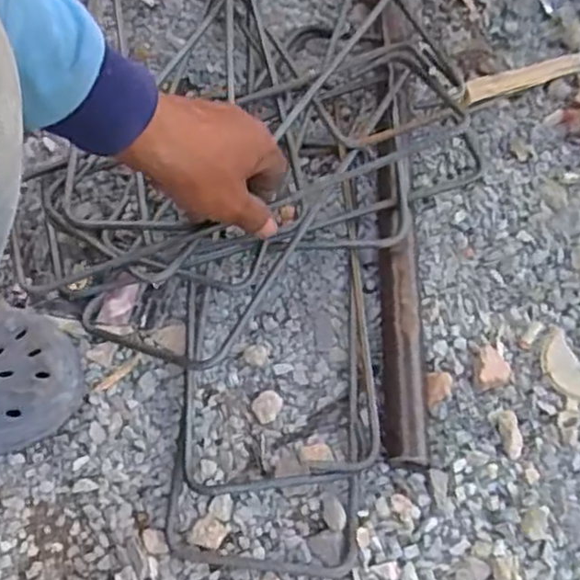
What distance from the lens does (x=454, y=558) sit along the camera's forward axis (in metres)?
0.475

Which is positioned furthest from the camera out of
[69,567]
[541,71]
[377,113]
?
[541,71]

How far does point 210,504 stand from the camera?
18.85 inches

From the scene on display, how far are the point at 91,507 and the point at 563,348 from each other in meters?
0.368

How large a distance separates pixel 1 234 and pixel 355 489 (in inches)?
12.98

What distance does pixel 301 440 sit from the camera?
503 millimetres

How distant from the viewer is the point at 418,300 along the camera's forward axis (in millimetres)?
546

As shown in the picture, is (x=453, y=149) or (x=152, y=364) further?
(x=453, y=149)

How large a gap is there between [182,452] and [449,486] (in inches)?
7.42

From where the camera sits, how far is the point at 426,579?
46.7cm

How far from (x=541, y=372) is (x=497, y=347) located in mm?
38

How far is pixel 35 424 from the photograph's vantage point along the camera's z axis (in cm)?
47.1

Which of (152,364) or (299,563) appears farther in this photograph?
(152,364)

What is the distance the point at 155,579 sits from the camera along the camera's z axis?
0.460 metres

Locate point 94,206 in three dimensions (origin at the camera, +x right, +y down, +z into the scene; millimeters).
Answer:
(-164, -70, 586)

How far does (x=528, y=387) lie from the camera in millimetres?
534

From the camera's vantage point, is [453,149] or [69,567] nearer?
[69,567]

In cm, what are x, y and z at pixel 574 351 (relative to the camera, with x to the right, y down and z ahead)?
(22.1, 4.8, 54.8)

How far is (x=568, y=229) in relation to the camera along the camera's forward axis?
23.29 inches

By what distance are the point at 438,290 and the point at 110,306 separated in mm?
257

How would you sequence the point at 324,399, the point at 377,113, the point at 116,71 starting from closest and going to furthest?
the point at 116,71 < the point at 324,399 < the point at 377,113

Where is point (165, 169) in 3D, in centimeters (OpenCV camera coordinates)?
(-7.1, -6.9, 40.2)

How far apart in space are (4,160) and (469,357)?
41.3 cm
